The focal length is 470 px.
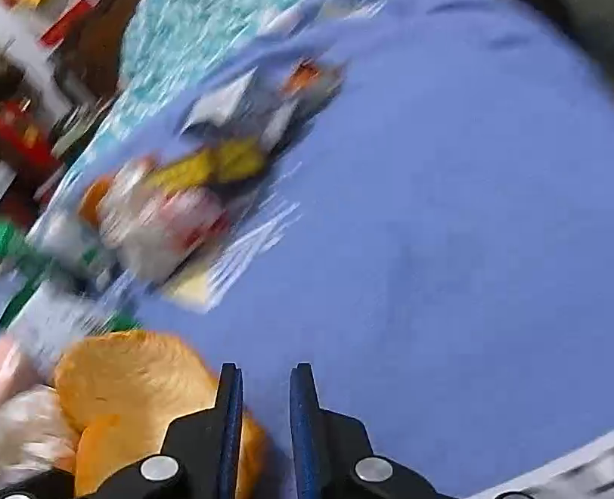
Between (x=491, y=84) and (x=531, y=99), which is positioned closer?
(x=531, y=99)

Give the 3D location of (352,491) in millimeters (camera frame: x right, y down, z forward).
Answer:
(9, 42, 73)

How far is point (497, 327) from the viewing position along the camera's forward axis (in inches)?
5.74

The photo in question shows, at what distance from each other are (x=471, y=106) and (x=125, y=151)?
517mm

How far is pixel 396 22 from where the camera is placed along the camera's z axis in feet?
1.278

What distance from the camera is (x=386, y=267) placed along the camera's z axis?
0.638 ft

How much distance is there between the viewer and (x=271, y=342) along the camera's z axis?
0.654ft

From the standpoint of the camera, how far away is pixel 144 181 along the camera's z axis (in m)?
0.274

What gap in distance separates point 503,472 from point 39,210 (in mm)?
2424

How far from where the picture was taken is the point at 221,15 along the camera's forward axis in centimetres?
135.8

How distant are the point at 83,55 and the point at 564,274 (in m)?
2.486

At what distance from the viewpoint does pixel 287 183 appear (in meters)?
0.296

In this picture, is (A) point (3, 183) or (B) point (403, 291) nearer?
(B) point (403, 291)

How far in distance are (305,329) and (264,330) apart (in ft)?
0.074

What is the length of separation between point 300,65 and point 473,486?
0.351 m

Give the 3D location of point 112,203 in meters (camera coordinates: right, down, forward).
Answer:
(-0.122, -0.030, 0.275)

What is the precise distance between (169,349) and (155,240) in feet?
0.440

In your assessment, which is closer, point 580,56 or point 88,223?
point 580,56

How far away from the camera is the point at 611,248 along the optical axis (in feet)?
0.446

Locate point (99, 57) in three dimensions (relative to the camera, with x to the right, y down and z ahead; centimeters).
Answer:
(-103.6, -100.1, 207.3)

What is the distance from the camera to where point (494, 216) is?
17.8 centimetres

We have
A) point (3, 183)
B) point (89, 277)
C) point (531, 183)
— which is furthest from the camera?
point (3, 183)

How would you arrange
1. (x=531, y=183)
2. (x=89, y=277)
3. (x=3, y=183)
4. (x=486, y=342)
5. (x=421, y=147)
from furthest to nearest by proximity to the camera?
(x=3, y=183), (x=89, y=277), (x=421, y=147), (x=531, y=183), (x=486, y=342)
